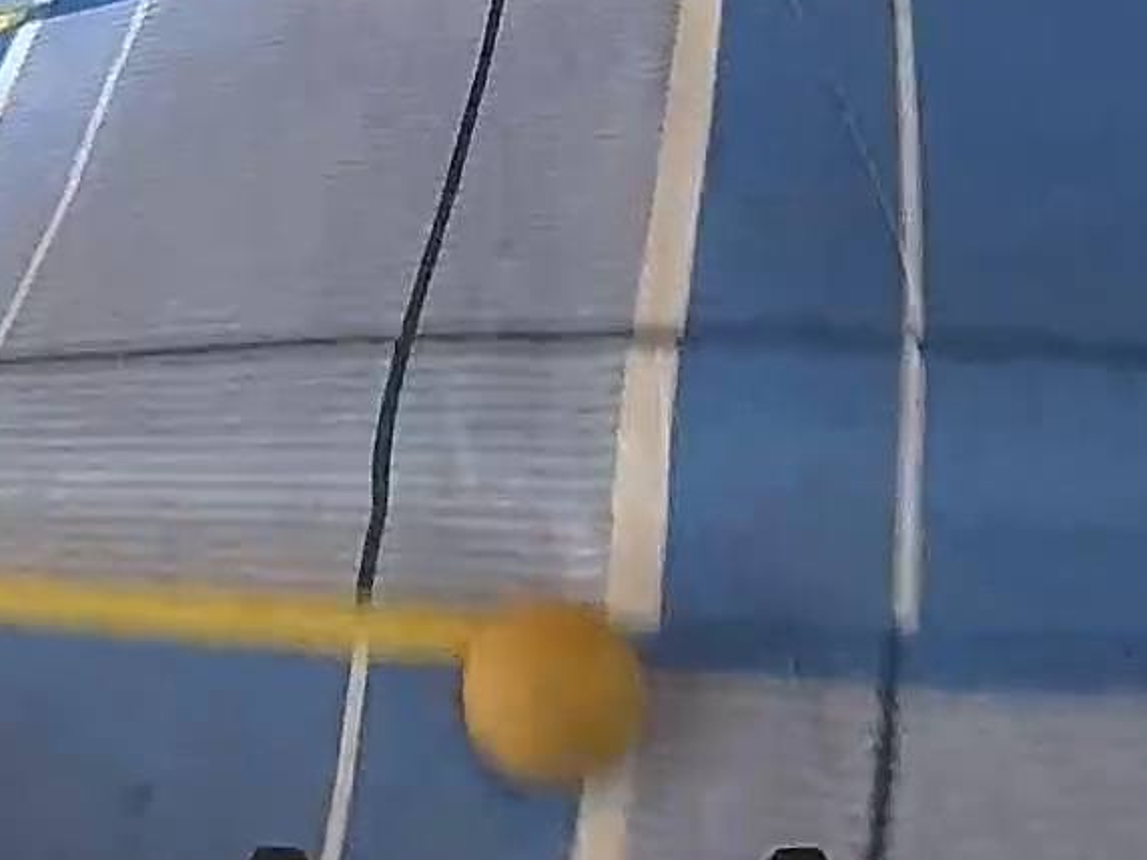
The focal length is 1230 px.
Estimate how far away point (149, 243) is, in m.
0.23
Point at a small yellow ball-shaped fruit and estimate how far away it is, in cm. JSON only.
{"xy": [544, 674], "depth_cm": 15.6}
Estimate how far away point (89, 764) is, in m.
0.19
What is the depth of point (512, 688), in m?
0.16
